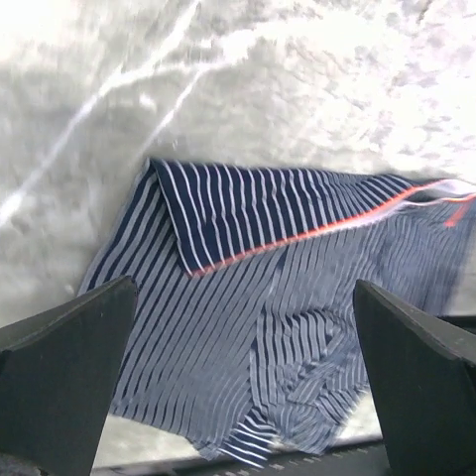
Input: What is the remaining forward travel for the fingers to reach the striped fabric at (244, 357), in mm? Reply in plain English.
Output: 28mm or so.
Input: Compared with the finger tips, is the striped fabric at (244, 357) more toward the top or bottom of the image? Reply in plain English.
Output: The striped fabric at (244, 357) is nearer the bottom of the image than the finger tips.
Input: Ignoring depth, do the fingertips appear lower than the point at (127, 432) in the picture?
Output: No.
